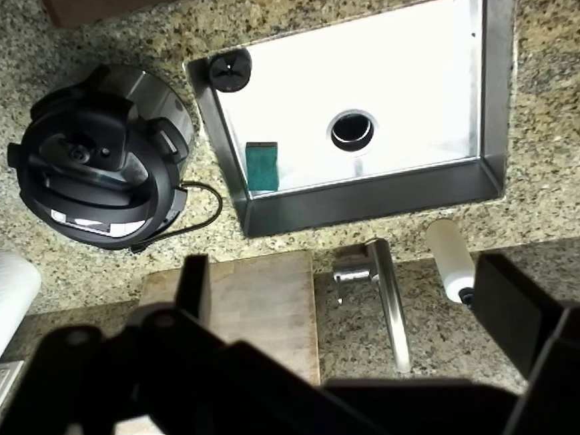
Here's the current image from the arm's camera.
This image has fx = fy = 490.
Quick sanity check: the faucet at x=390, y=305 more than 160cm out from the camera?

No.

Quick sanity check: the sink at x=371, y=193 more than 140cm out from the camera?

No.

Quick sanity check: the spot at pixel x=238, y=272 more than 71cm out from the camera?

Yes.

